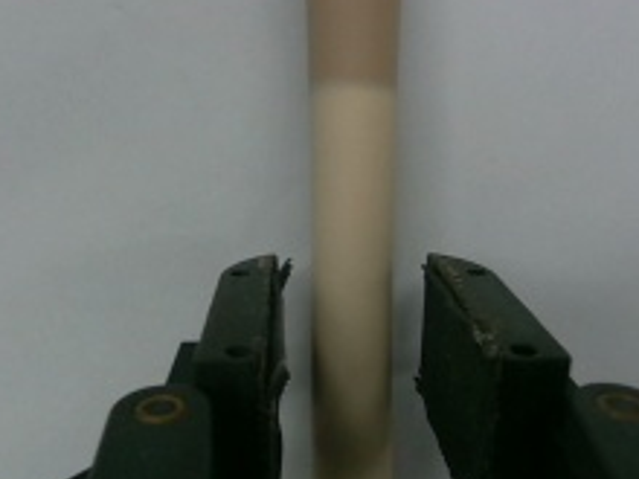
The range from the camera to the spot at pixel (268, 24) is 0.12 meters.
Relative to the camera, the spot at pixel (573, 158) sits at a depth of 0.12 meters.
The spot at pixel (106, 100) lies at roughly 0.12 meters from the camera.
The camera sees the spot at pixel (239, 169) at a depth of 0.12 meters.
